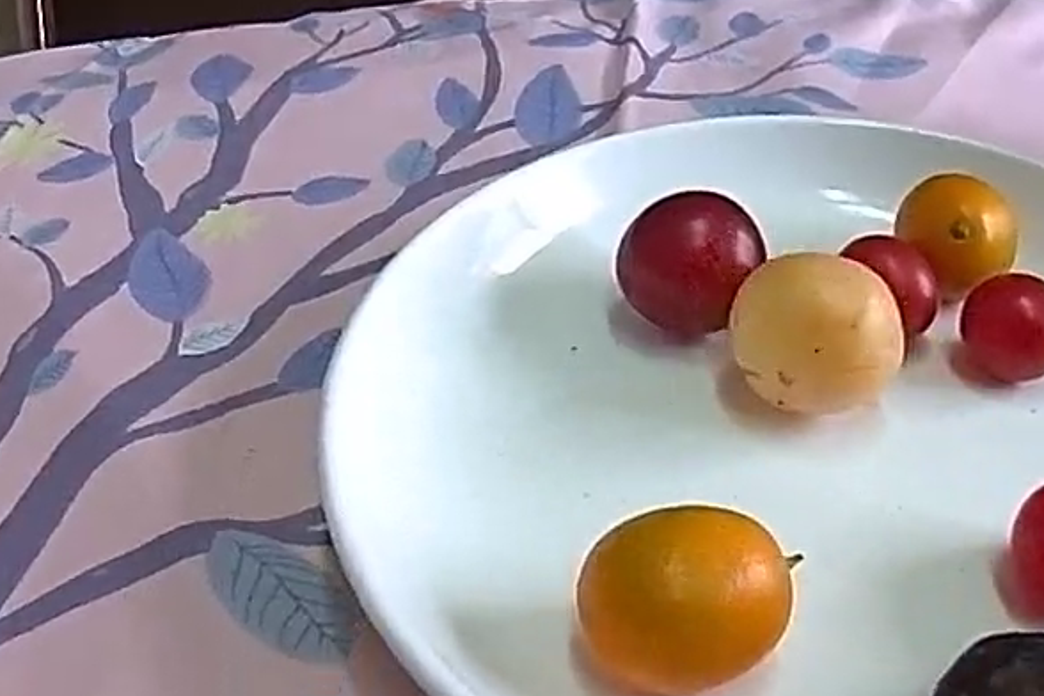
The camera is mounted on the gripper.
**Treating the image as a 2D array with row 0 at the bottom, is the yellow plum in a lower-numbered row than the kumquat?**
no

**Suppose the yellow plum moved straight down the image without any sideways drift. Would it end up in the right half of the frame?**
yes

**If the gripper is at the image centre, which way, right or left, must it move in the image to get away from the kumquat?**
left

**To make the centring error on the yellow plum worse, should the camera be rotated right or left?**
left

